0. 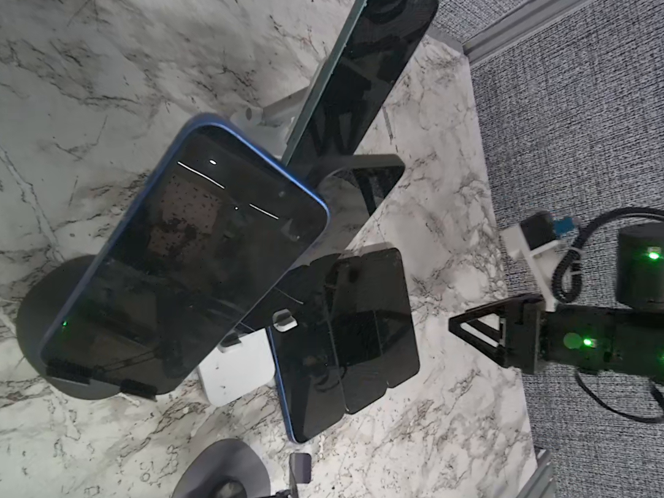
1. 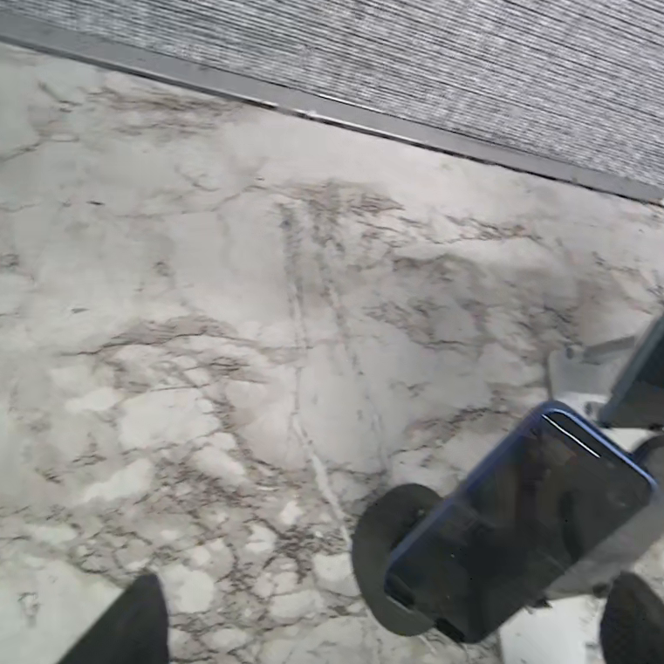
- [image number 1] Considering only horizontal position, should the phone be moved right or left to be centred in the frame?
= left
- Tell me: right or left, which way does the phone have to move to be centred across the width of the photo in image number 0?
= right
